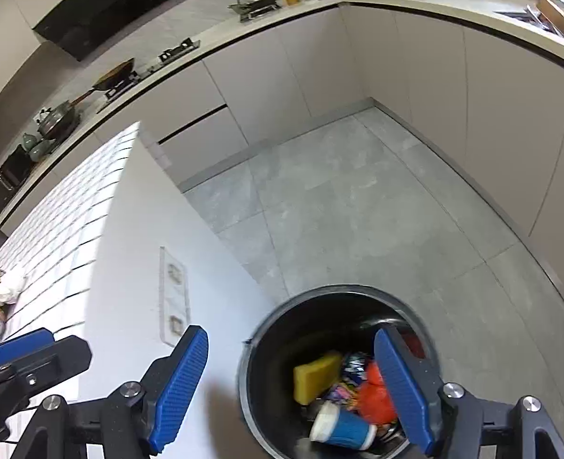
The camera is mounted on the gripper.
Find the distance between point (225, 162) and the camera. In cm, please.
190.2 cm
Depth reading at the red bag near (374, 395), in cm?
36.8 cm
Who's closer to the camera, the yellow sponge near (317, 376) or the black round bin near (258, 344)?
the black round bin
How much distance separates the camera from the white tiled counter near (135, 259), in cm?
39.5 cm
